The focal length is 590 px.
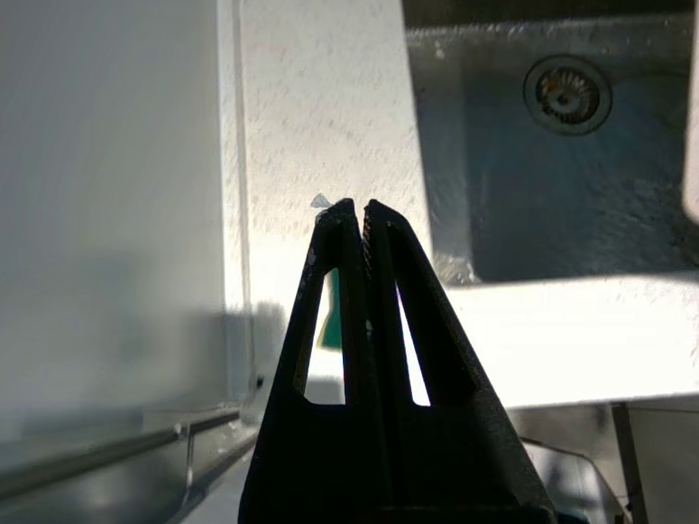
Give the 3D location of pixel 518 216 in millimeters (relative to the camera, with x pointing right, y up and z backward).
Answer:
(209, 58, -756)

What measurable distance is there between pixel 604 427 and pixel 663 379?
84.7 cm

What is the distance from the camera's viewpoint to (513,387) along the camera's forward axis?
47.5 cm

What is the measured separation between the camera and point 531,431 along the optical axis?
48.72 inches

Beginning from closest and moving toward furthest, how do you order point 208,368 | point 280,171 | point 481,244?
1. point 208,368
2. point 280,171
3. point 481,244

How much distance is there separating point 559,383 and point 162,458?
30.8 centimetres

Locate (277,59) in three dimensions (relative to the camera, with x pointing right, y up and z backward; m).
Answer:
(-0.070, 0.191, -0.544)

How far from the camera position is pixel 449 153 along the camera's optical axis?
2.518 ft

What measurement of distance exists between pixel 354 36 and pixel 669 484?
0.98 metres

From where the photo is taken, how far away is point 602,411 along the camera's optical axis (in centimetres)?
126.0

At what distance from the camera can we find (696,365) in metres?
0.49

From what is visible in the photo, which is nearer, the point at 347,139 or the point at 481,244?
the point at 347,139

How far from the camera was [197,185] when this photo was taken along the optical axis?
0.40m

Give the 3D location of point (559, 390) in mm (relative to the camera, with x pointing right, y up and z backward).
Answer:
(164, -101, -476)

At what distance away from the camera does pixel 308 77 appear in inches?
21.25

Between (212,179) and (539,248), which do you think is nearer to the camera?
(212,179)

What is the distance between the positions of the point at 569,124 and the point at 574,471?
62.4 centimetres

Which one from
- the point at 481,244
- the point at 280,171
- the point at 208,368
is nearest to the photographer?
the point at 208,368

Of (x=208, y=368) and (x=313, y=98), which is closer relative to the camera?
(x=208, y=368)

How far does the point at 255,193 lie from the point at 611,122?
52.8 centimetres

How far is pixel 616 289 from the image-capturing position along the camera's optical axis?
19.57 inches

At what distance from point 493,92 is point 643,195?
0.762ft

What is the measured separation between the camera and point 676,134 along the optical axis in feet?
2.60
